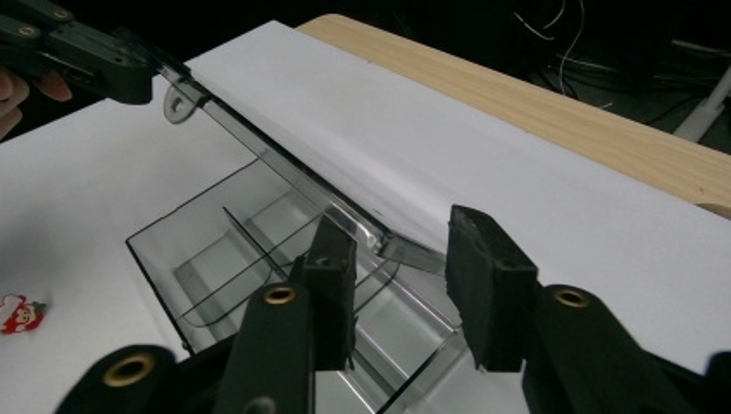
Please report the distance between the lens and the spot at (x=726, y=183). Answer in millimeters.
289 mm

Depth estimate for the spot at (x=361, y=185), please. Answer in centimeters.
30.5 cm

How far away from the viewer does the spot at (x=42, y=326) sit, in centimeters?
25.5 cm

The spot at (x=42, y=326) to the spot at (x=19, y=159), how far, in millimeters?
237 mm

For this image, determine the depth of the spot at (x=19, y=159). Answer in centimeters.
39.2 cm

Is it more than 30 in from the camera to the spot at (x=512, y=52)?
yes

